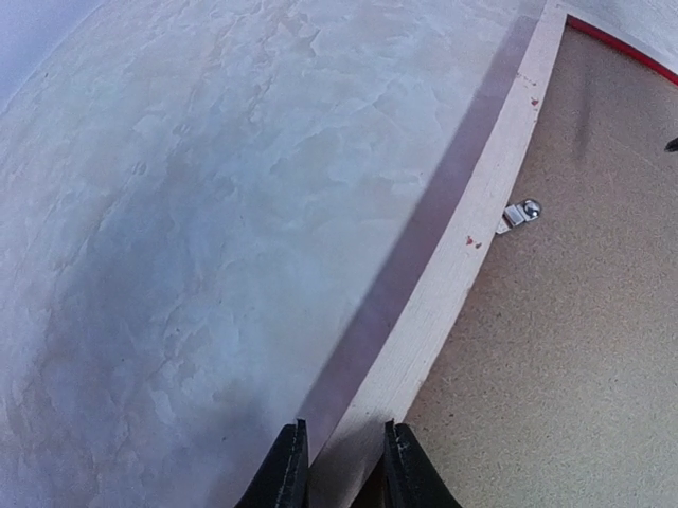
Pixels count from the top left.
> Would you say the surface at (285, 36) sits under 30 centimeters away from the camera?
Yes.
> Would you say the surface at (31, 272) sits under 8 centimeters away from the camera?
No.
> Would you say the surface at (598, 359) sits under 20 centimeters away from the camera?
Yes.
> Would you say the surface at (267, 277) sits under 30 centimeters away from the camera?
Yes.
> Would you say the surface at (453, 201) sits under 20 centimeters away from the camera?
Yes.
